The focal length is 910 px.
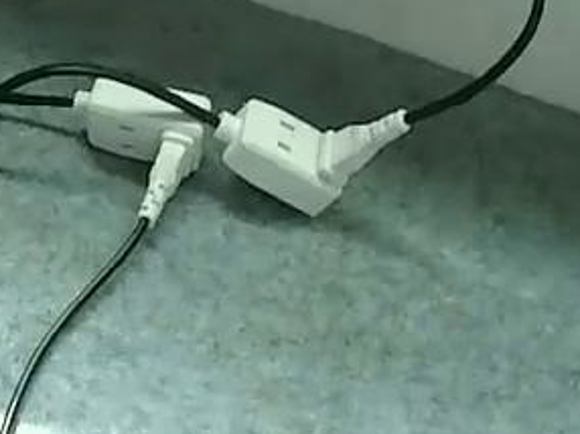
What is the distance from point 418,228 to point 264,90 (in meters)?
0.099

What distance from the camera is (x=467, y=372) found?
0.352 metres

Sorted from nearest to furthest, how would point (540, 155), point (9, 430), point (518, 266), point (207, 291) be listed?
point (9, 430) < point (207, 291) < point (518, 266) < point (540, 155)

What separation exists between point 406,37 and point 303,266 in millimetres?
158

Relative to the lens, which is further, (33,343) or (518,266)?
(518,266)

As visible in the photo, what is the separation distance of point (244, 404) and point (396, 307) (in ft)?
0.263

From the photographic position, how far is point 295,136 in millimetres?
378

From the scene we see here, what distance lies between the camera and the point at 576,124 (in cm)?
46.5

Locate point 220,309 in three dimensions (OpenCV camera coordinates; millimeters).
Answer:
(-26, 35, 345)

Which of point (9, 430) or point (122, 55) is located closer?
point (9, 430)

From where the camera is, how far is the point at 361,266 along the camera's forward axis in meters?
0.376

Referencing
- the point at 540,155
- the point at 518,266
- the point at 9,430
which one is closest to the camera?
the point at 9,430

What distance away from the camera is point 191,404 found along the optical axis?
31.5cm

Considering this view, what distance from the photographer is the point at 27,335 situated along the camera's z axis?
31.8 centimetres

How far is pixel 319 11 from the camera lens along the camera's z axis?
47.4cm

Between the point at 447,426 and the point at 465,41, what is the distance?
21.1 centimetres

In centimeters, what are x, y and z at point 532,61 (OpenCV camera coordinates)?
(11.6, -7.4, 46.5)

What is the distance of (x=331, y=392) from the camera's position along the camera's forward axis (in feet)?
1.088

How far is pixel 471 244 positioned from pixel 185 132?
0.427 feet

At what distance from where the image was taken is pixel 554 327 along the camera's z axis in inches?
14.85

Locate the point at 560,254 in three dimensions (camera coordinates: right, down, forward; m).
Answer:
(0.115, 0.017, 0.405)

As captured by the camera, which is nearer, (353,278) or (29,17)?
(353,278)

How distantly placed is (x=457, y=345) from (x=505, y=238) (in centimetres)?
6.6
